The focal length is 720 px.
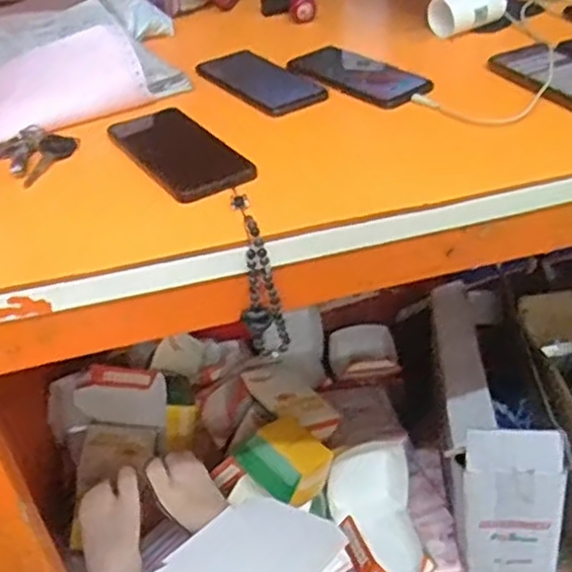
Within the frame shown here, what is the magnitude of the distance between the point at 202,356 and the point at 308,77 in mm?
688

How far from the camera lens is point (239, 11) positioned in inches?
38.63

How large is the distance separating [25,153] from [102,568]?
1.626 feet

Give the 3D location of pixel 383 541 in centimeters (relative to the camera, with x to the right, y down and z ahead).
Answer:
(14.2, 37.2, 106.6)

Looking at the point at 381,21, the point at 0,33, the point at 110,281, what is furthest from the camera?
the point at 381,21

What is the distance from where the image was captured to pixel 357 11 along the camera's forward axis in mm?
1110

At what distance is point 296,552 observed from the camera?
0.818 m

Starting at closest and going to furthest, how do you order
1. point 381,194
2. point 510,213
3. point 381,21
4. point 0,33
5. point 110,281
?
1. point 110,281
2. point 510,213
3. point 381,194
4. point 0,33
5. point 381,21

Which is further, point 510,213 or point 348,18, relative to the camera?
point 348,18

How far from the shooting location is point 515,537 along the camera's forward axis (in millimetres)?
976

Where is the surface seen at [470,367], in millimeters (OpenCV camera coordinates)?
(286, 125, 1113)

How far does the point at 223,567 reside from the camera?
0.822 metres

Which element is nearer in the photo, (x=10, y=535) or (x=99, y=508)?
(x=10, y=535)

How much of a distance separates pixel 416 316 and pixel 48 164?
37.23 inches

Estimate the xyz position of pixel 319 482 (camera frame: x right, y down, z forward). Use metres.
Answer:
(0.046, 0.273, 1.018)

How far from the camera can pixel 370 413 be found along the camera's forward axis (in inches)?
49.82

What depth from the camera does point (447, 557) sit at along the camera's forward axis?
3.443 feet

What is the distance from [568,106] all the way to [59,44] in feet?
1.694

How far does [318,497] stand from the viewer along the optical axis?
1.038 metres

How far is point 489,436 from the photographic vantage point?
3.001 feet

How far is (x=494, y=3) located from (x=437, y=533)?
74.0 centimetres

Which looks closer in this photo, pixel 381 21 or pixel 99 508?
pixel 99 508

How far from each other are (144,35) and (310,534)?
0.642 metres
